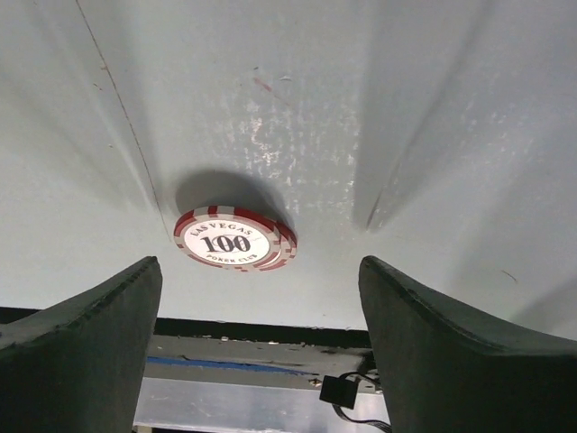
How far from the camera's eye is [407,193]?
5.19 inches

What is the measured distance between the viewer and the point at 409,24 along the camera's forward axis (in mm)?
85

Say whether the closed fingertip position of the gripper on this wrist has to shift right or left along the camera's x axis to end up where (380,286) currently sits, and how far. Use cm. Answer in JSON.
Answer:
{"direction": "right", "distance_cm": 4.0}

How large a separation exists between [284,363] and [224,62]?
25.3 centimetres

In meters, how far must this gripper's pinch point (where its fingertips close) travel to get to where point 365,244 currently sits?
0.04

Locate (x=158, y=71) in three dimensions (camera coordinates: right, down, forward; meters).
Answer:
(-0.033, -0.037, 0.096)

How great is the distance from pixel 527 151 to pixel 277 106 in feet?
0.24

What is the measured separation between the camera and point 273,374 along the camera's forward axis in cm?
31.7

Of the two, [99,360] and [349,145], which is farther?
[349,145]

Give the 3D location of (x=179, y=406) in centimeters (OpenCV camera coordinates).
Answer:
(-13.7, 23.9, 47.7)

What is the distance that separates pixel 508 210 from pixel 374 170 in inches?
2.06

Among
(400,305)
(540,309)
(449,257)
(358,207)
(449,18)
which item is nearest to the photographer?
(449,18)

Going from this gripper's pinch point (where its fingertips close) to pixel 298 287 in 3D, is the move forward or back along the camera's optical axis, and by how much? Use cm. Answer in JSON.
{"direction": "forward", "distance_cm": 4.6}

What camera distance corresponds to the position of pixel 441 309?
9.2 cm

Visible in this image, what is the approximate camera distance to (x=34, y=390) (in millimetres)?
64

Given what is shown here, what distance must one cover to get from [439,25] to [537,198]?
76 millimetres

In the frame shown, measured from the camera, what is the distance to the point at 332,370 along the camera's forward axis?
0.30m

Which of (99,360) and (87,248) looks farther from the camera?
(87,248)

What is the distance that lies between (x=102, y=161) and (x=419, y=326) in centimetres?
10.7

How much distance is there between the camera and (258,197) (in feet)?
0.45

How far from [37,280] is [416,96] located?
0.688ft

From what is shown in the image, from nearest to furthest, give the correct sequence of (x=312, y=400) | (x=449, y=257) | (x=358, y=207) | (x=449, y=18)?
(x=449, y=18)
(x=358, y=207)
(x=449, y=257)
(x=312, y=400)

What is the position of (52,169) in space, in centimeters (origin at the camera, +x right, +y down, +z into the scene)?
(-8.1, -1.6, 12.8)

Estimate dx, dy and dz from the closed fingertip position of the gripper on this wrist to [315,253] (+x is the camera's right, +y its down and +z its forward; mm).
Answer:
(23, -3, 18)

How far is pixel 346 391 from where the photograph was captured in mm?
265

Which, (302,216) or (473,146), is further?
(302,216)

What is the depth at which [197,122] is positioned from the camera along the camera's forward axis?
0.11 m
